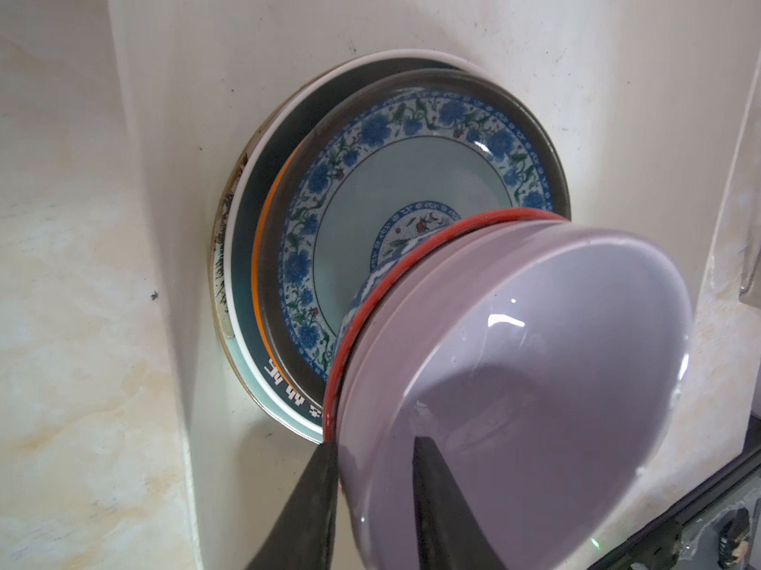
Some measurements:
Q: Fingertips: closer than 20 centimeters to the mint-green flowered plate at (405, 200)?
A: Yes.
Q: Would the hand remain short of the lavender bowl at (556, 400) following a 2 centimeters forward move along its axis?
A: Yes.
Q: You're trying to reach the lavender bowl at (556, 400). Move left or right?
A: Right.
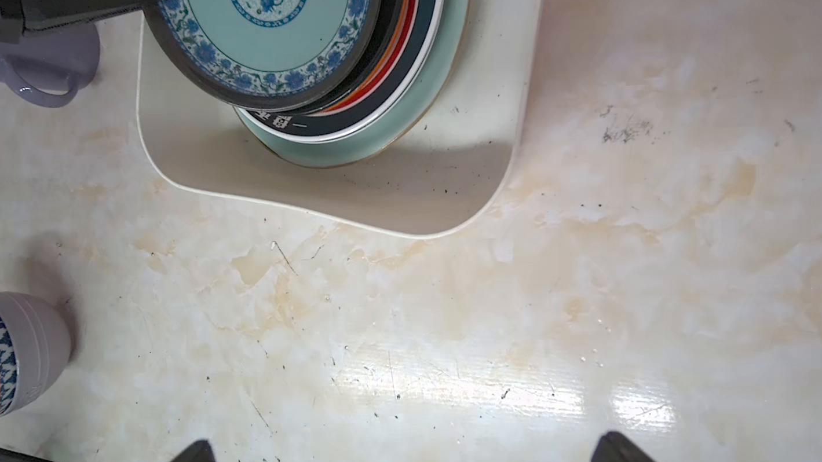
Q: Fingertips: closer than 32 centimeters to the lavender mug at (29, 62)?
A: No.
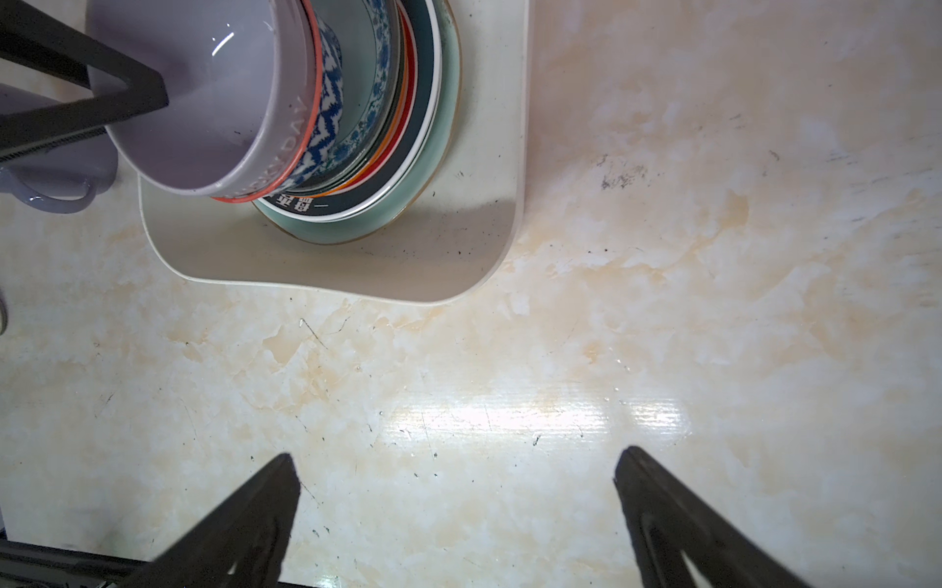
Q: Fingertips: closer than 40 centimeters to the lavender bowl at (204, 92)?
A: Yes.
